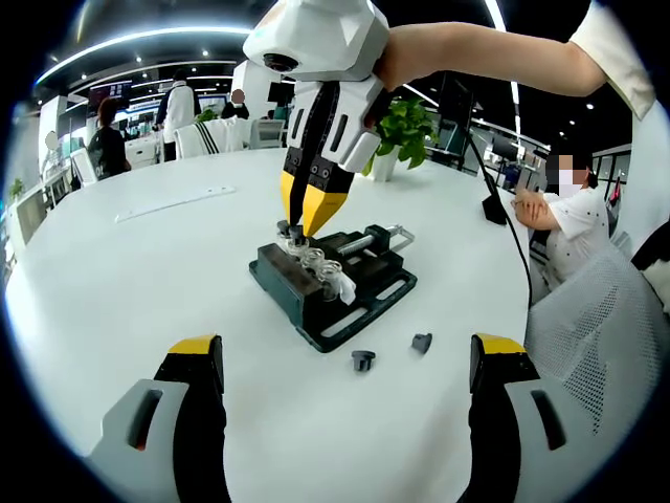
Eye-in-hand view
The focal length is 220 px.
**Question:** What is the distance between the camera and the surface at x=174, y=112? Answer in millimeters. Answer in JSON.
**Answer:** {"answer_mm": 1374}

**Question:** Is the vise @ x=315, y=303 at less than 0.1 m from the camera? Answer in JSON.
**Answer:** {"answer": false}

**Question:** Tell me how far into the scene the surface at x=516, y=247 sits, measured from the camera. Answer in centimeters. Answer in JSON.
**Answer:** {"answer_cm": 42.7}

